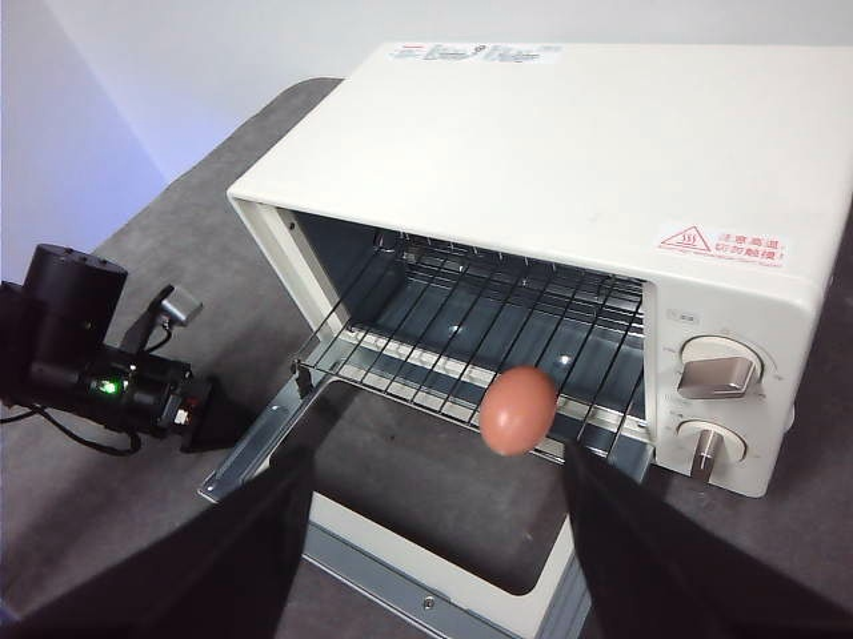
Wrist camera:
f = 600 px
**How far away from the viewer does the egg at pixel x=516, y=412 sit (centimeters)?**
36 centimeters

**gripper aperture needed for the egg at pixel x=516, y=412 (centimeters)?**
5 centimeters

